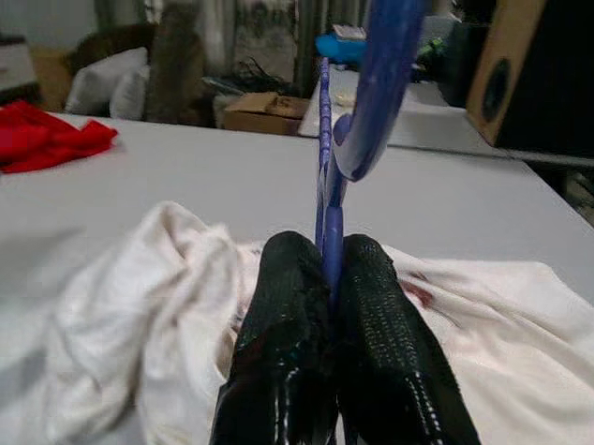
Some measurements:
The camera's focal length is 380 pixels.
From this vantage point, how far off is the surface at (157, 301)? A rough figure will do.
Around 24 centimeters.
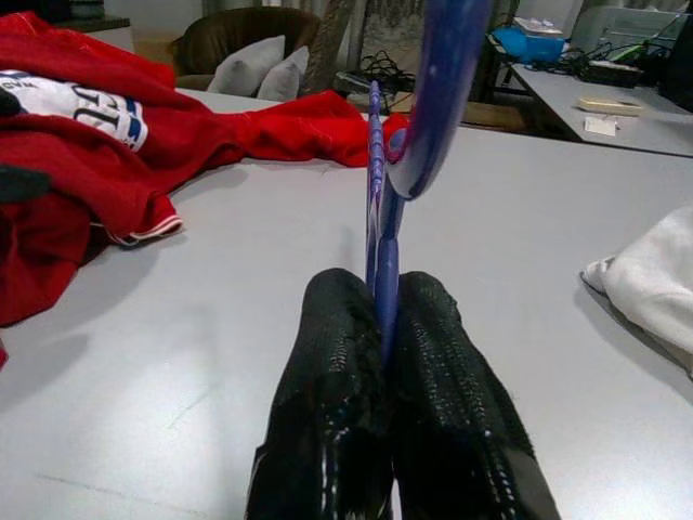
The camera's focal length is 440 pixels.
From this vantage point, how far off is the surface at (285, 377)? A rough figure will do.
Around 7 centimeters.
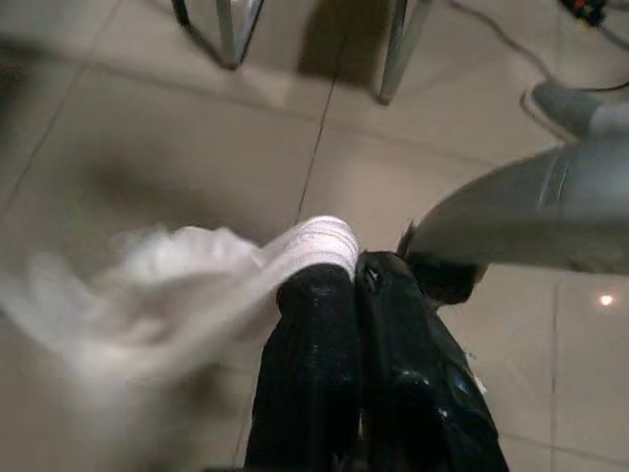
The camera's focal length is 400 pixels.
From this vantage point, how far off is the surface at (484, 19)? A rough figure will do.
Around 104 centimeters.
